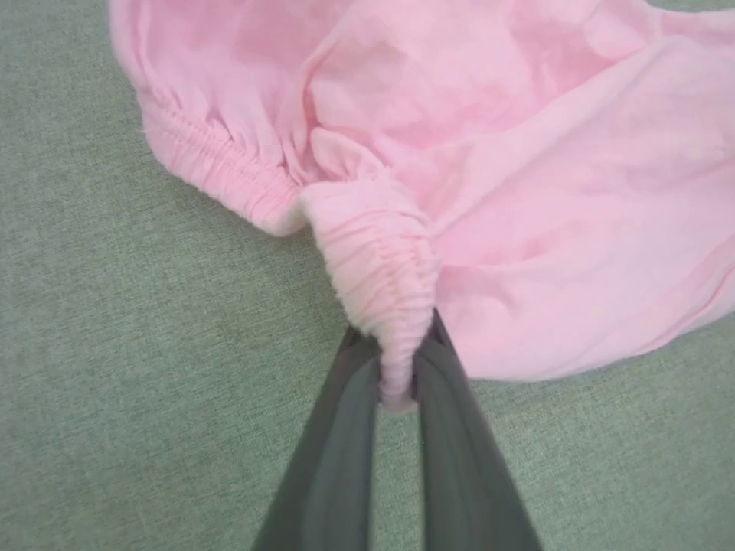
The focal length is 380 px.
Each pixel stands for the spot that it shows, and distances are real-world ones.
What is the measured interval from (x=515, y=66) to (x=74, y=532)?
260 millimetres

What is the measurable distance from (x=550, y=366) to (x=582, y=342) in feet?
0.066

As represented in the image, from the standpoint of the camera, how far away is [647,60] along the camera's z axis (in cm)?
18.2

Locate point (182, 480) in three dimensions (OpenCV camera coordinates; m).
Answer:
(-0.064, 0.071, 0.134)

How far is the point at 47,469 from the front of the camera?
131 millimetres

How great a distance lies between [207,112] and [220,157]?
21 mm

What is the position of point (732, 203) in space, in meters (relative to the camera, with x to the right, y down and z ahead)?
(0.189, -0.037, 0.183)

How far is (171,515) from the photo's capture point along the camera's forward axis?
0.432 ft

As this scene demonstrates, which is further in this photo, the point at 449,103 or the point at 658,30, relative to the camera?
the point at 658,30

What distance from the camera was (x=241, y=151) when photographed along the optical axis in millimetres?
147

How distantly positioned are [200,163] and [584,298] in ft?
0.544

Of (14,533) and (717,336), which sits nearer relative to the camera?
(14,533)

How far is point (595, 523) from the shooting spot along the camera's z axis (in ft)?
0.470

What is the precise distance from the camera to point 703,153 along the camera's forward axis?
180 millimetres

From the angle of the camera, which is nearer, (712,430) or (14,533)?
(14,533)

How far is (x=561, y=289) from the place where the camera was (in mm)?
157

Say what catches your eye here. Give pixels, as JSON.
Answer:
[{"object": "bunched elastic", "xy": [394, 306]}]

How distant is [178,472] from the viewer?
5.28 inches
